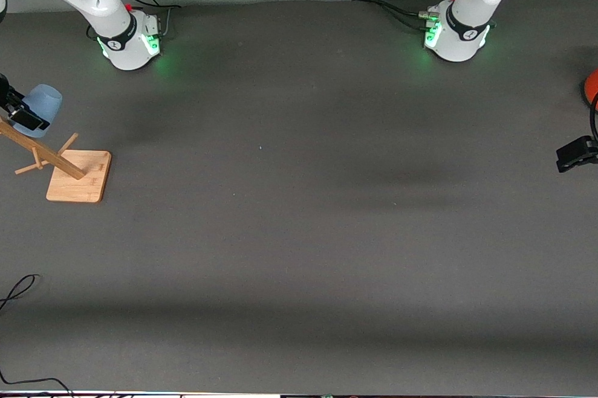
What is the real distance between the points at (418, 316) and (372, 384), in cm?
19.5
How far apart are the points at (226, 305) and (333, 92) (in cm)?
69.1
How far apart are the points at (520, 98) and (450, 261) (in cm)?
55.6
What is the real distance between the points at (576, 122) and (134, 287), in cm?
131.1
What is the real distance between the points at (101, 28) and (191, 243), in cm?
65.2
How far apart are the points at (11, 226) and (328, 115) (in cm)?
95.4
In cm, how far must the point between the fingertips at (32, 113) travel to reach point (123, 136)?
31.5
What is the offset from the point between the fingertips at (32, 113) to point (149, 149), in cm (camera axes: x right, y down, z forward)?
16.2, 5.7, 28.5
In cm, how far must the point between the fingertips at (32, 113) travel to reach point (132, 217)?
35.6
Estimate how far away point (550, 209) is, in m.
1.048
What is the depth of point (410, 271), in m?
1.011
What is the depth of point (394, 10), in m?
1.291
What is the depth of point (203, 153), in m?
1.156
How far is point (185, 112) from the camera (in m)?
1.202
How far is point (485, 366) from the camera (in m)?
0.927
